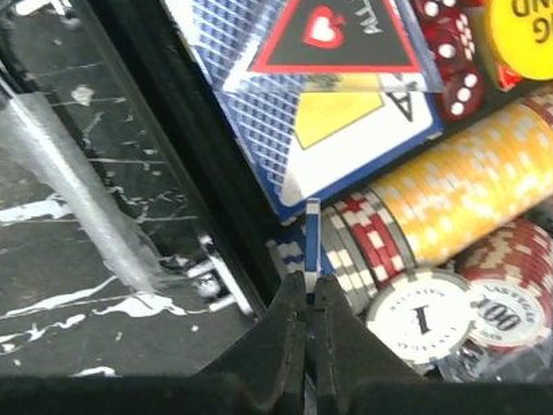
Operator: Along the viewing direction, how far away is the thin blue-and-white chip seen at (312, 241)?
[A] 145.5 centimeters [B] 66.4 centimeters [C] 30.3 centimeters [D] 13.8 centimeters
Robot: [D] 13.8 centimeters
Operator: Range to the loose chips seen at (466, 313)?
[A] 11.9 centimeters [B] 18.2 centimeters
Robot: [B] 18.2 centimeters
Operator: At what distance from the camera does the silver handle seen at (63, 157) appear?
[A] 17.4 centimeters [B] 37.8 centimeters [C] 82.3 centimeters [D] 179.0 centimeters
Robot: [A] 17.4 centimeters
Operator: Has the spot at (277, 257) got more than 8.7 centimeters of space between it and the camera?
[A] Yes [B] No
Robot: [A] Yes
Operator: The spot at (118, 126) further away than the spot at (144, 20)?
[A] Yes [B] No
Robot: [A] Yes
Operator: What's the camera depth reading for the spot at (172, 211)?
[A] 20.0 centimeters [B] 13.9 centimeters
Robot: [A] 20.0 centimeters
